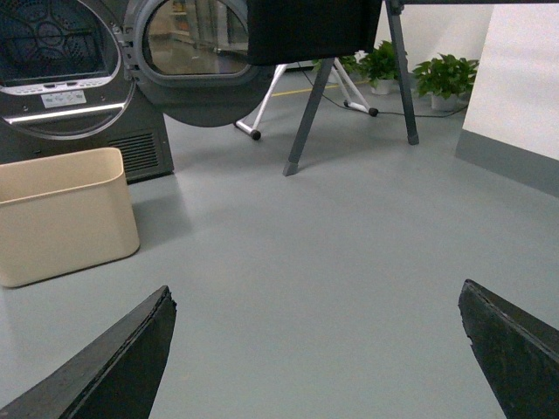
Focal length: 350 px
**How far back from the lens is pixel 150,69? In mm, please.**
1149 mm

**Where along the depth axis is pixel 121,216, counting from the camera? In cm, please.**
91.1 cm

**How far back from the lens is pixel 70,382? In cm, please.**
6.4 cm

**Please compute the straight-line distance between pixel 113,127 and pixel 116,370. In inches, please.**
51.4 in

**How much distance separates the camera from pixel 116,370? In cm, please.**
7.1 cm

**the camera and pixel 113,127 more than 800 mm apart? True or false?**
True

